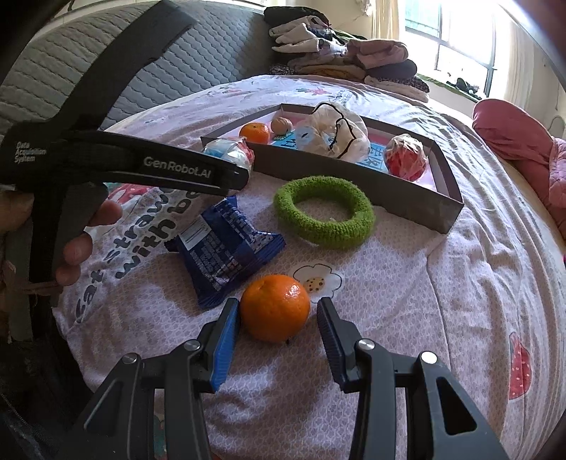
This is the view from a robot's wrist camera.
What would the coordinates of the egg be in the camera's reference frame (x right, y down, z forward), in cm? Answer: (0.2, -18.2, 28.8)
x, y, z in cm of the orange ball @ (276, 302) relative to the camera (x right, y down, z forward)? Answer: (-0.2, 2.7, 10.3)
